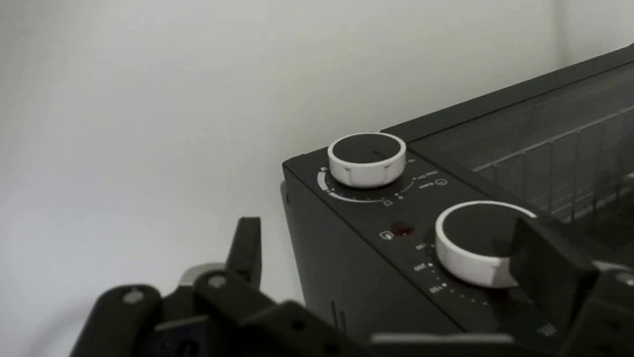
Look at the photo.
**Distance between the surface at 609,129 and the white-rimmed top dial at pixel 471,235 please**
Best guess: 0.201 m.

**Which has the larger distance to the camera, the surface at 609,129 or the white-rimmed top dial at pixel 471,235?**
The surface at 609,129, by depth.

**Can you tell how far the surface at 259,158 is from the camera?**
Roughly 0.296 m from the viewpoint.

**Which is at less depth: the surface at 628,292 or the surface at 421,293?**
The nearer one is the surface at 628,292.

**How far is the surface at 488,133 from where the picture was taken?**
The camera is 0.301 m from the surface at 488,133.

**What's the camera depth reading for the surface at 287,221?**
I'd estimate 0.317 m.

